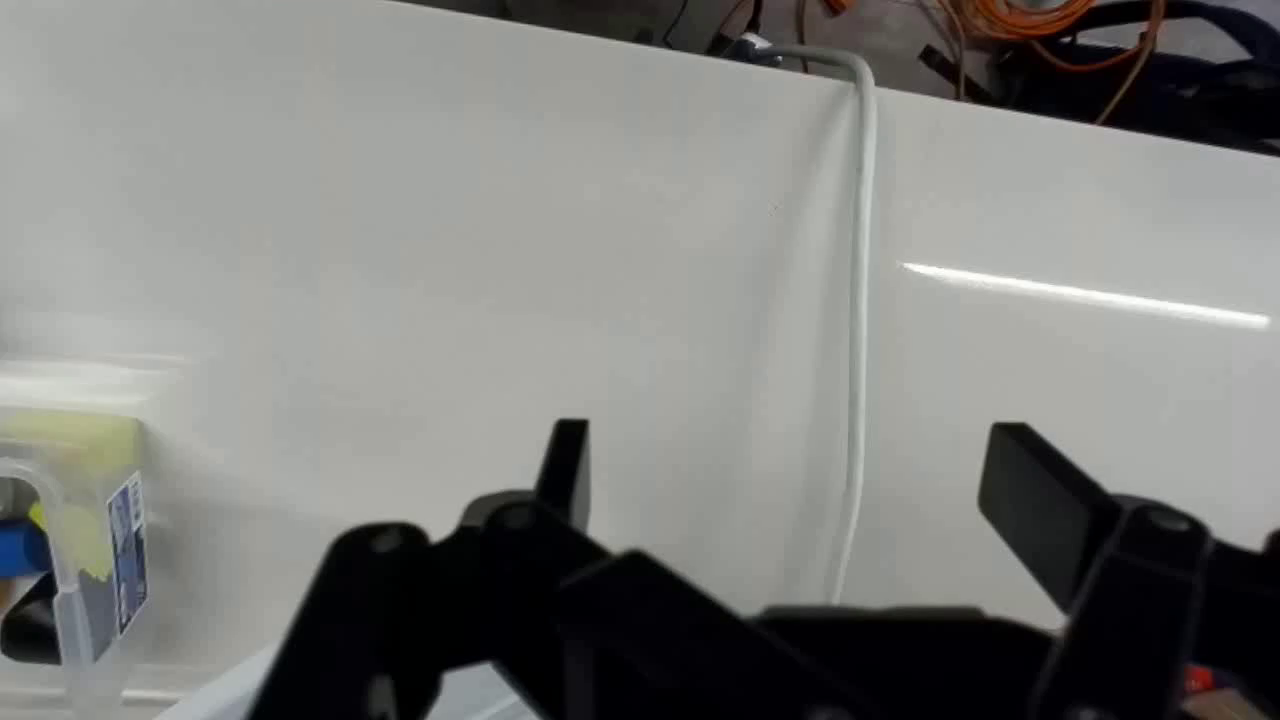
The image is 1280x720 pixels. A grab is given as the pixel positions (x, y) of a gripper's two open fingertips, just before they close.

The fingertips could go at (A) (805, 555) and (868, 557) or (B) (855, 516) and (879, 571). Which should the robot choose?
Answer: A

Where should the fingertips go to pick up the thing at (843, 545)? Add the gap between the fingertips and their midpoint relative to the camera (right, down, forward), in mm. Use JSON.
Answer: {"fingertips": [[802, 552], [872, 554]], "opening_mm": 47, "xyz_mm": [124, 123, 475]}

